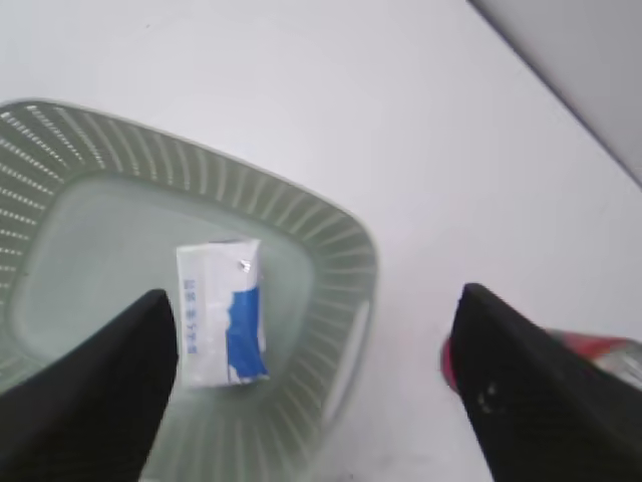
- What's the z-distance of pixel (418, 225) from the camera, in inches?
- 14.2 in.
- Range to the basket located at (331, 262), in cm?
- 32.5 cm.
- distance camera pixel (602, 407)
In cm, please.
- 7.1 cm.
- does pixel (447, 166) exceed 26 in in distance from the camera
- Nope.
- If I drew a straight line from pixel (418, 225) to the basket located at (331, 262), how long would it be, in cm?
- 7.7 cm.
